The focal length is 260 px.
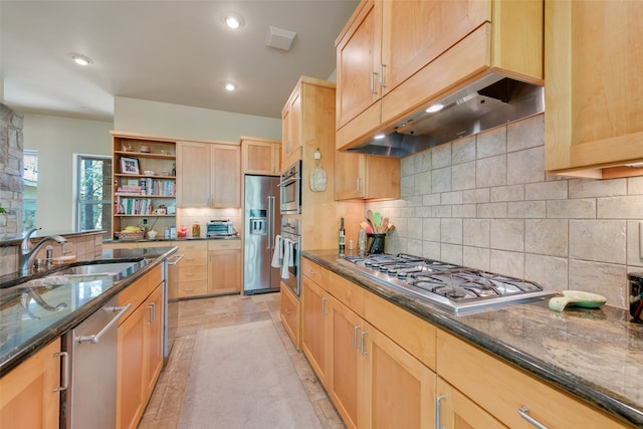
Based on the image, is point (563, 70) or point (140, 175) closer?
point (563, 70)

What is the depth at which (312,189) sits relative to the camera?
2.25 meters

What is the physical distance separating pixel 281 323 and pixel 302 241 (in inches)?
48.8

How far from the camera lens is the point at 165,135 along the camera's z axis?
420 centimetres

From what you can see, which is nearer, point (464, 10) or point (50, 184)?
point (464, 10)

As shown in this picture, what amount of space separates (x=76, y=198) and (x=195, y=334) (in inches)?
168

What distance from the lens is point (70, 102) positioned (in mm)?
4230

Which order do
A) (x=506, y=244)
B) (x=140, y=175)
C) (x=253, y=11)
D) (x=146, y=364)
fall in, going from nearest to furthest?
(x=506, y=244) → (x=146, y=364) → (x=253, y=11) → (x=140, y=175)

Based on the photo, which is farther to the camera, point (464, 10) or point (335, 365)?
point (335, 365)

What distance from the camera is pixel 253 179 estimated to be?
13.2ft

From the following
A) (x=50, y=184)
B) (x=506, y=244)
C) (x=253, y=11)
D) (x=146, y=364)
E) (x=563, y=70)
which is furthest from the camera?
(x=50, y=184)

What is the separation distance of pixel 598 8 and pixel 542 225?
0.75 meters

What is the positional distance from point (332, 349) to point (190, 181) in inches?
135

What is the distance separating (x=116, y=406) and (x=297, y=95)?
237 centimetres

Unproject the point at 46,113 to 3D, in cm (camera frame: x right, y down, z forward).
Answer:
(-488, -180, 466)

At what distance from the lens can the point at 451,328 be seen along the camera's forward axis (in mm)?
752

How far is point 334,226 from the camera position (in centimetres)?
232

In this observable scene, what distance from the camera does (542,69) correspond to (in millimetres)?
886

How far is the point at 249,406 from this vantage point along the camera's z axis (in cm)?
167

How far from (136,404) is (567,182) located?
231 cm

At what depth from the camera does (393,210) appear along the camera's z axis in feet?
6.90

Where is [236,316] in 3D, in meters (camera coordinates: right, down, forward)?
(-1.02, 1.23, 3.15)

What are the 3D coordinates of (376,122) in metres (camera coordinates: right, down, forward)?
(0.29, -0.49, 1.40)
